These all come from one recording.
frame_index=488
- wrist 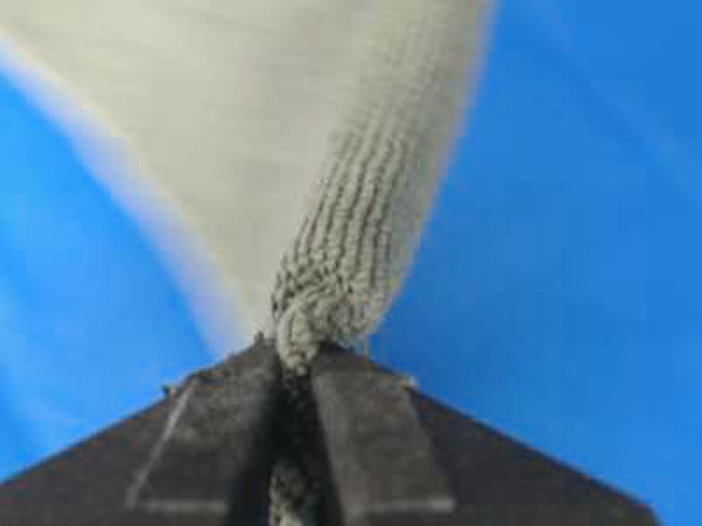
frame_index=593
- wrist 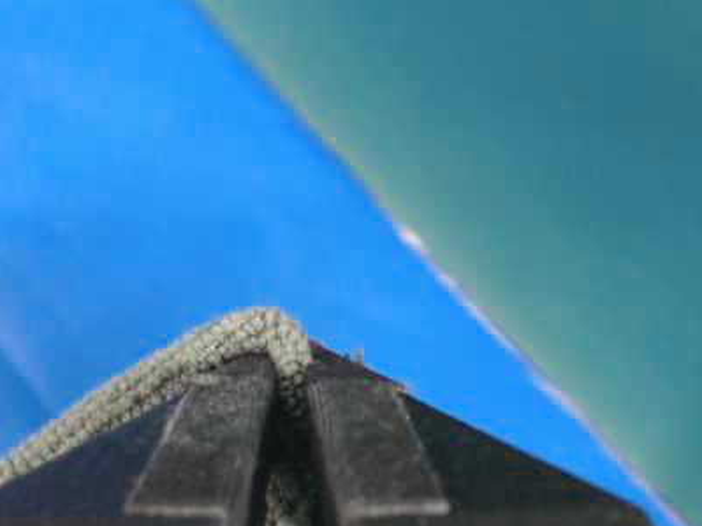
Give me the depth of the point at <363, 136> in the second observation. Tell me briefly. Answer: Roughly 0.429m from the viewpoint.
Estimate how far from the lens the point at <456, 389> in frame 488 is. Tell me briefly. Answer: Close to 0.431m.
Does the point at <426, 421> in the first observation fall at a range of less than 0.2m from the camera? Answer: yes
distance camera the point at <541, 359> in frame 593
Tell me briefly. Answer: About 0.405m from the camera.
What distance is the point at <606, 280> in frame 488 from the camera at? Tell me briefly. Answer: Looks like 0.444m.
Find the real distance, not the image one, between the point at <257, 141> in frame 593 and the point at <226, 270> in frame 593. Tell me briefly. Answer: The distance is about 0.059m.
